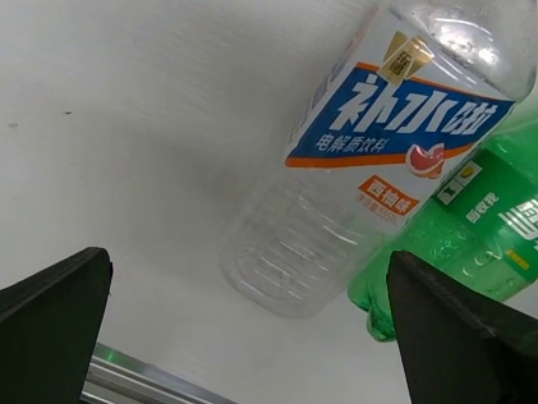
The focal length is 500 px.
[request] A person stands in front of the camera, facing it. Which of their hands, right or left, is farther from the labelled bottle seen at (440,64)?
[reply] Right.
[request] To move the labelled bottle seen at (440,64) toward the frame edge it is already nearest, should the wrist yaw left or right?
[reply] Left.
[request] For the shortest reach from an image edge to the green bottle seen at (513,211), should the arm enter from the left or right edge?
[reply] Right.
